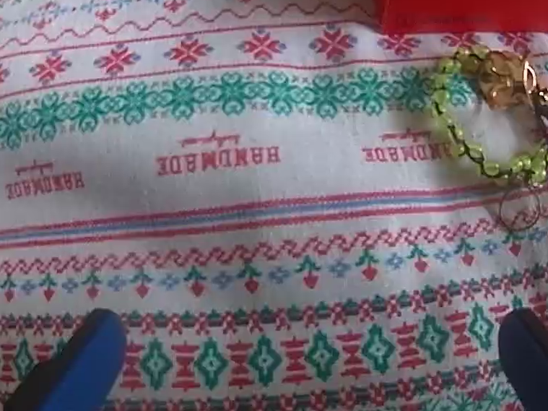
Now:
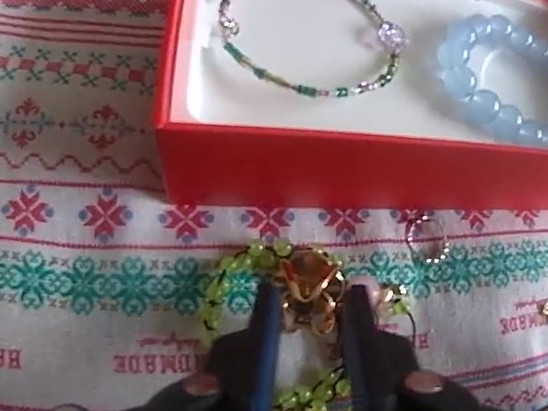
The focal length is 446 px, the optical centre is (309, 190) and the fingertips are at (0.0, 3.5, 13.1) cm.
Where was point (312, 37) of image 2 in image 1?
out of view
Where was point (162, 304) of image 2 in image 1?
[395, 105]
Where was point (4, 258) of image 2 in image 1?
[251, 77]
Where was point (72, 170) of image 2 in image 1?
[296, 15]
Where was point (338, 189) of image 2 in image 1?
[509, 14]
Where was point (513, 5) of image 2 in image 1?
out of view
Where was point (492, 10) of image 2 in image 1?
out of view
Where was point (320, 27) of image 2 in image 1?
out of view
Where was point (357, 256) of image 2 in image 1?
[534, 65]
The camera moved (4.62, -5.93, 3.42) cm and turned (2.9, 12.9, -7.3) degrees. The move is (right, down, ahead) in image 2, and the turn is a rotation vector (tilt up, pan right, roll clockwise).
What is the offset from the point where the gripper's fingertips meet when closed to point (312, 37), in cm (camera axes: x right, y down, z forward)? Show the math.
In image 1: out of view, so can't triangulate
Depth ≈ 14.1 cm
Right of the camera ≈ 0.1 cm
Down from the camera ≈ -5.1 cm
Offset = (right, down, depth) - fingertips = (0.1, -5.1, 14.1) - (0.0, 3.5, 13.1) = (0.1, -8.6, 1.0) cm
If I closed now, would that point be between the fingertips? no
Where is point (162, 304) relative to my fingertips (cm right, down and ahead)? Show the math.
In image 1: (395, 105)
Lens distortion: noticeable, but triangulation still works here
Without the rotation = (395, 105) rotated by (-2.9, -12.9, 7.3) degrees = (302, 135)
Disparity in y = 135 - 304 = -169 px
Pixels from centre = 135 - 190 = -55 px
Depth = (focal length × move down - pixels from centre × move ahead) / disparity = (446 × (-5.93) - (-55) × 3.42) / (-169) = (-2644.78 - (-188.1)) / (-169) = -2456.68 / (-169) = 14.5 cm
Right of the camera ≈ -5.1 cm
Down from the camera ≈ 3.9 cm
Offset = (right, down, depth) - fingertips = (-5.1, 3.9, 14.5) - (0.0, 3.5, 13.1) = (-5.1, 0.4, 1.4) cm
If I closed now, would that point be between the fingertips? no
